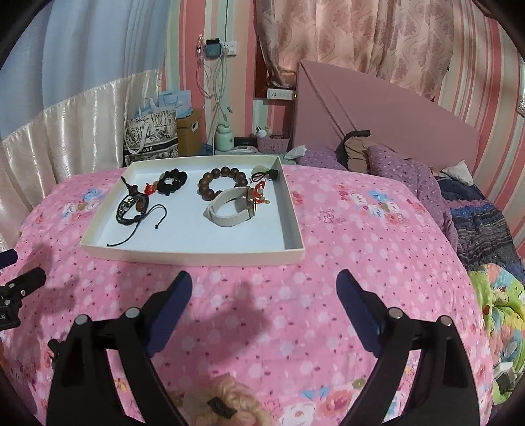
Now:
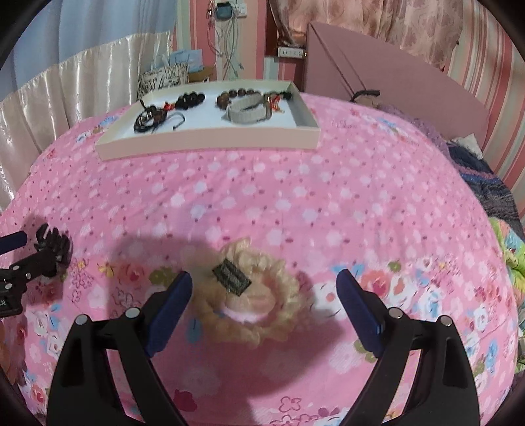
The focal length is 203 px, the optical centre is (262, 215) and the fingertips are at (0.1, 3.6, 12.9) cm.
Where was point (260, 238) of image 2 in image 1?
[243, 372]
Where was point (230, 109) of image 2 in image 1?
[211, 210]
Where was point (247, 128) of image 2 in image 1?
[229, 253]
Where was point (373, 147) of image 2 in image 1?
[359, 249]
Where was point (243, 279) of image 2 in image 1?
[231, 409]
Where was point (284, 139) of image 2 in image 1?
[267, 259]
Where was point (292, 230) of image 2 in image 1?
[270, 363]
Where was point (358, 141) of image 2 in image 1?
[344, 242]
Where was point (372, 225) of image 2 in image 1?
[344, 349]
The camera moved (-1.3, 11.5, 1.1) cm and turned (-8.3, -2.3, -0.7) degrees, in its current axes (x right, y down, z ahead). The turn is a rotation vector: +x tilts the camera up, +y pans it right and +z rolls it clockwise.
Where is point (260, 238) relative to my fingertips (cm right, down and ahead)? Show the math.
Match in image 1: (243, 372)
Lens distortion: too large to triangulate
Estimated depth: about 17.0 cm
Right of the camera = (x - centre x) * depth / focal length = (260 - 262) * 17.0 / 203 = -0.2 cm
Down from the camera = (y - centre y) * depth / focal length = (238 - 215) * 17.0 / 203 = 1.9 cm
From the fingertips = (right, down, depth) - fingertips = (-0.2, 1.9, 17.0) - (0.1, 3.6, 12.9) = (-0.3, -1.7, 4.1) cm
Between the fingers? no
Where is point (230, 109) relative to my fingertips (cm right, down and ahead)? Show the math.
Match in image 1: (211, 210)
Lens distortion: too large to triangulate
Estimated depth: about 28.0 cm
Right of the camera: about -5.1 cm
Down from the camera: about -16.3 cm
From the fingertips = (right, down, depth) - fingertips = (-5.1, -16.3, 28.0) - (0.1, 3.6, 12.9) = (-5.2, -19.9, 15.1) cm
Between the fingers? no
